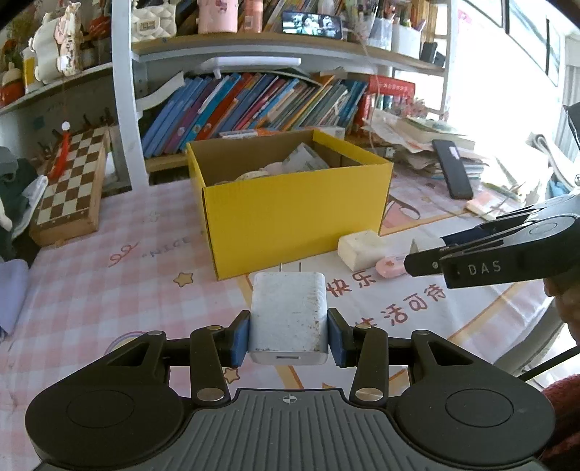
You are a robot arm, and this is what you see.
**Question:** Work out how far pixel <385, 299> is from the camera's viewpoint.
**Answer:** 0.291 m

**Question:** How far is pixel <370, 97> from where the picture was taken?
**Answer:** 0.714 m

**Question:** Depth check: which is nearer the camera, pixel <149, 251> or pixel <272, 283>?
**Answer:** pixel <272, 283>

**Question:** Quick one: depth of pixel <108, 301>?
**Answer:** 0.270 m

**Question:** distance from pixel <182, 253> to pixel <108, 301>?
**Answer:** 0.123 m

